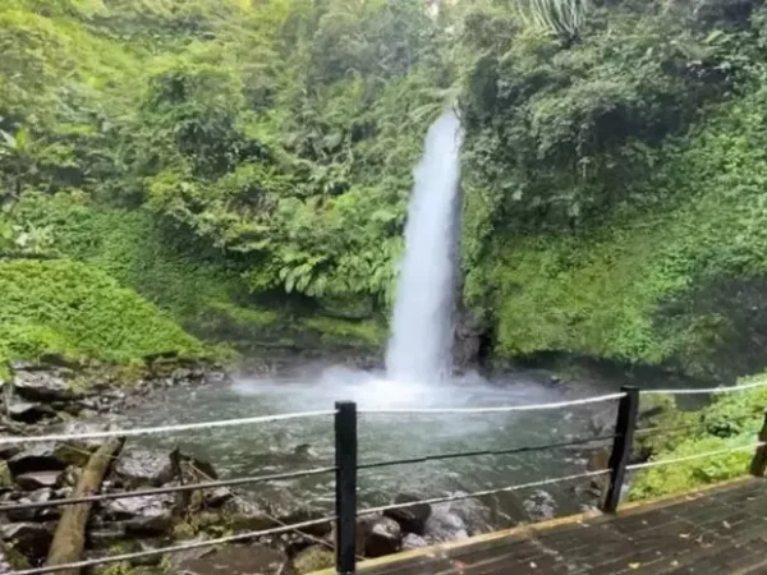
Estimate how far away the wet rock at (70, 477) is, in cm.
633.2
